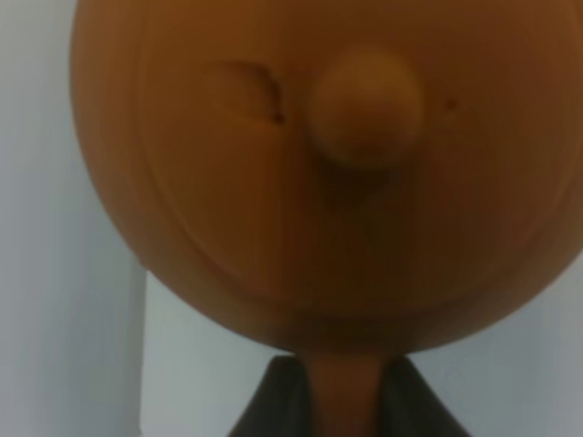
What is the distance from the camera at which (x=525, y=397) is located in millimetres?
187

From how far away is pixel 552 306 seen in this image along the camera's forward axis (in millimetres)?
179

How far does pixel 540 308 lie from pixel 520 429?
33 mm

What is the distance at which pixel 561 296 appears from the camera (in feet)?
0.579

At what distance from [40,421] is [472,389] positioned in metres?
0.171

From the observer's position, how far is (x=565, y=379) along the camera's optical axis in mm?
180

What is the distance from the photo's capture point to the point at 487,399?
0.634 feet

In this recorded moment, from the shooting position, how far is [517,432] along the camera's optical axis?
19.0cm

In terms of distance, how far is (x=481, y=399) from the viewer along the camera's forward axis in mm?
194

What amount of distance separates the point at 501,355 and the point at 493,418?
0.018 metres

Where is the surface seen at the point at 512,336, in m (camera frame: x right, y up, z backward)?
(0.056, -0.030, -0.186)

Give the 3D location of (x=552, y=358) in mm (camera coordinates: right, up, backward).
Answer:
(64, -34, -181)

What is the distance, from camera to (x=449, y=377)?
0.654 ft

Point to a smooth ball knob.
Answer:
[365, 124]
